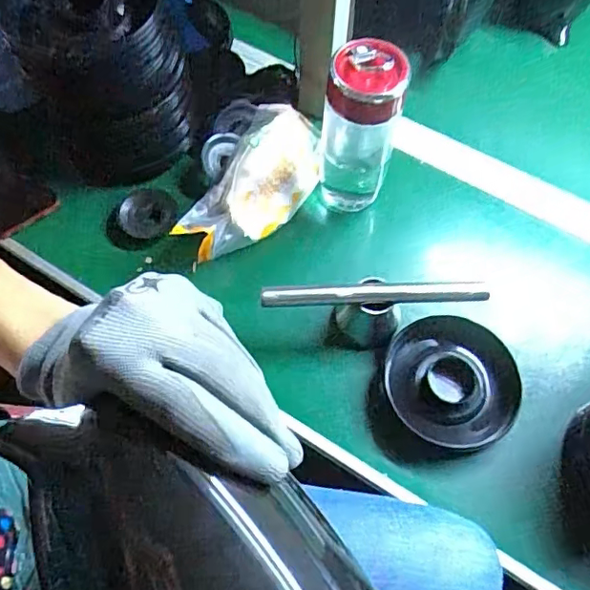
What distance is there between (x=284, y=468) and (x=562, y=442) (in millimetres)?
372

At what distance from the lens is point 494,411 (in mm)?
506

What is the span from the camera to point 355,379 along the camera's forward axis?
1.750ft

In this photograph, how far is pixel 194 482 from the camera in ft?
0.75

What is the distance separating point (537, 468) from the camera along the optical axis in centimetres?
49.7

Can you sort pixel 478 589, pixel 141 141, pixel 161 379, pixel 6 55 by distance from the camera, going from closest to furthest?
pixel 161 379, pixel 478 589, pixel 6 55, pixel 141 141

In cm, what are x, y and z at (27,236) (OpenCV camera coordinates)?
(-28.6, -6.3, 59.8)

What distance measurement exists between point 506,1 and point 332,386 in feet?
1.72

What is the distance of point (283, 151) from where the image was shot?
1.916 feet

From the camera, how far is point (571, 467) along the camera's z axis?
0.50 metres

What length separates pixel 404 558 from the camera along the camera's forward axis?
0.40m

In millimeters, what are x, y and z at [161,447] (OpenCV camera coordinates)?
(-54, 62, 226)

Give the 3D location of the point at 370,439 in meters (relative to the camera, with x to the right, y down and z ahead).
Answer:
(0.069, 0.132, 0.510)

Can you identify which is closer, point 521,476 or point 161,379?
point 161,379

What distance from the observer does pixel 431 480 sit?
48.8cm

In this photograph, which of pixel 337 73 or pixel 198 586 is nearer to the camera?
pixel 198 586

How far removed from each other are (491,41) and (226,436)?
0.68 meters

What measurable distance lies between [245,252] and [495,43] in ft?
1.43

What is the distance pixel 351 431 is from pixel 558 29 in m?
0.60

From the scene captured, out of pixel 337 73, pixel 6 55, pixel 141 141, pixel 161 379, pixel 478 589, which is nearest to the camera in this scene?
pixel 161 379

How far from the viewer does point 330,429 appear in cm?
52.4

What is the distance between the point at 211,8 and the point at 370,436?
495 millimetres
